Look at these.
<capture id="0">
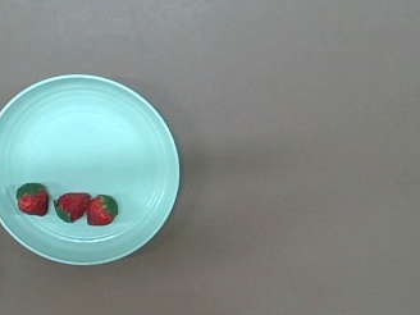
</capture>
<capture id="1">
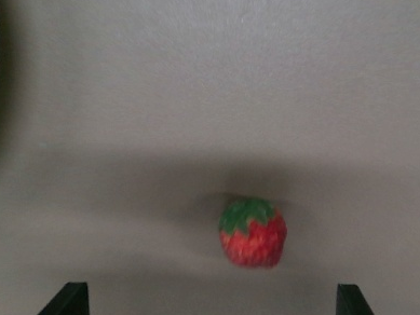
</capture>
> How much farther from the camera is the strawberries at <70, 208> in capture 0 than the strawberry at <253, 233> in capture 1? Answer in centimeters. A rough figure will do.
33 centimetres
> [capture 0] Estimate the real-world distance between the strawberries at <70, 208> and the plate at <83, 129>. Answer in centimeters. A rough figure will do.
around 8 centimetres
